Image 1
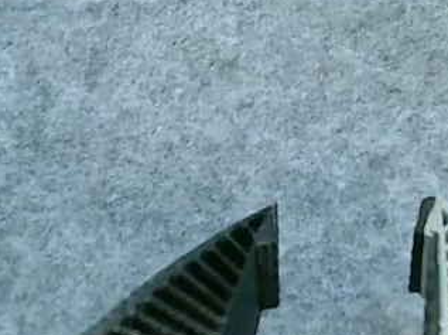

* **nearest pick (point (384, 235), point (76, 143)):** point (384, 235)
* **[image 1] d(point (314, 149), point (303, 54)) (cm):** 2.4
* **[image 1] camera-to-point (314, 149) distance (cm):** 14.6
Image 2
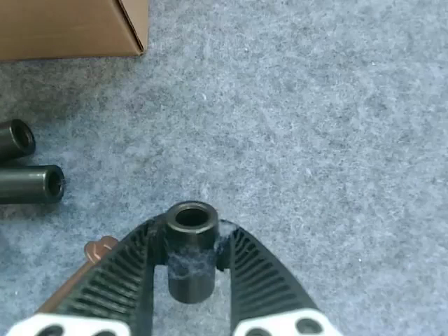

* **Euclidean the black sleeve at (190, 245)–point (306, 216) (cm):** 6.5
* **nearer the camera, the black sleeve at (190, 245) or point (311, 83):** black sleeve at (190, 245)
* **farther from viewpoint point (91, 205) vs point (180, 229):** point (91, 205)
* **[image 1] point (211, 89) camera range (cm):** 15.6
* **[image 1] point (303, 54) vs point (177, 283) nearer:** point (177, 283)
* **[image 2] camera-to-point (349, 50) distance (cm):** 16.5
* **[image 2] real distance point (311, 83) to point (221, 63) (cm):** 4.8
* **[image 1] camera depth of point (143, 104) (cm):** 16.0
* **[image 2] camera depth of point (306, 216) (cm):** 14.8
